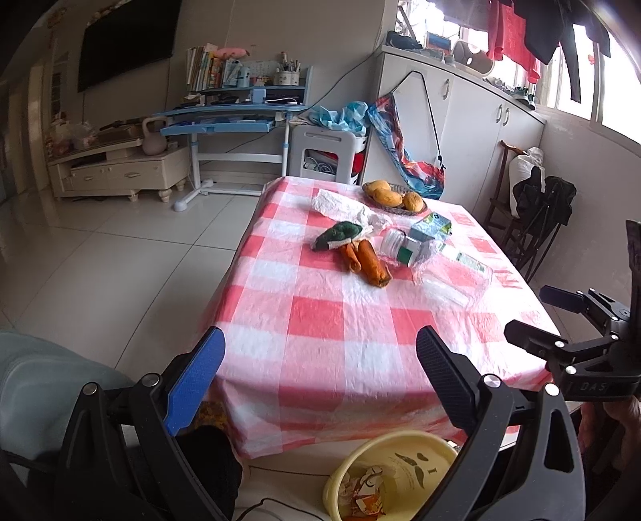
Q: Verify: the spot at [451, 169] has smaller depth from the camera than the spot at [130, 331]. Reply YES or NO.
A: NO
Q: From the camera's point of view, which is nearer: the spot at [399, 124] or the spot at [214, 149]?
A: The spot at [399, 124], by the look of it.
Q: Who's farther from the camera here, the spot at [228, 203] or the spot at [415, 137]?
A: I'd go with the spot at [228, 203].
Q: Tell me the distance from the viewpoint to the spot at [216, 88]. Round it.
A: Depth: 1.11 metres.
